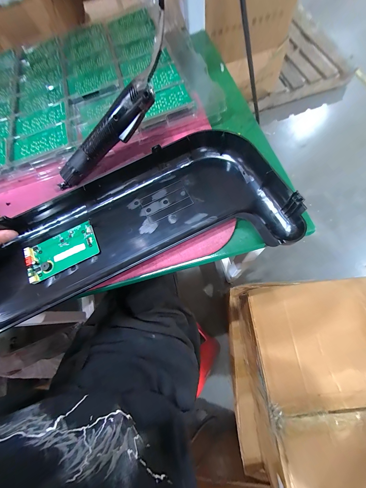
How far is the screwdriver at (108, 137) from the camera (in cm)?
30.4
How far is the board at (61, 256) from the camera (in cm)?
29.0
